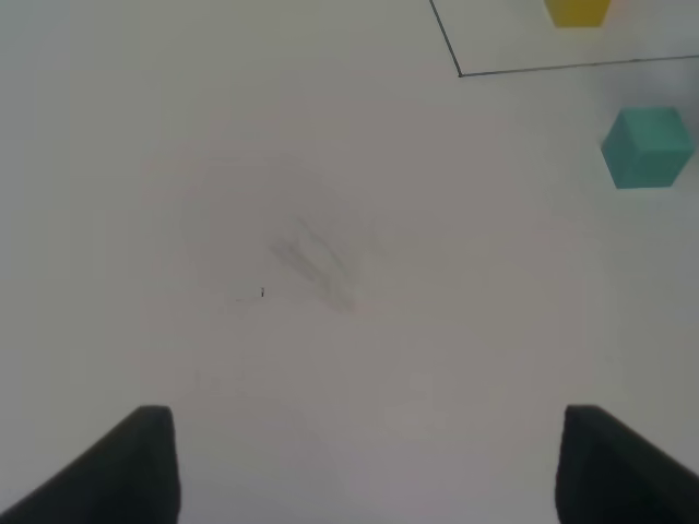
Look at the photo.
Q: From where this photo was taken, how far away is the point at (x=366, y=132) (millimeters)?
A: Approx. 491 millimeters
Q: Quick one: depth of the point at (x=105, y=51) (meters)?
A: Approx. 0.522 meters
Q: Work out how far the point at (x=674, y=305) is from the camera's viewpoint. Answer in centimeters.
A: Approx. 42.1 centimeters
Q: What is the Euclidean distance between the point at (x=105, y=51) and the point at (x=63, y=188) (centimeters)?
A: Approx. 14.1 centimeters
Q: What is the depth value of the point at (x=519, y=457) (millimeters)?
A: Approx. 356 millimeters
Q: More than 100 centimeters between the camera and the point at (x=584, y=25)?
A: No
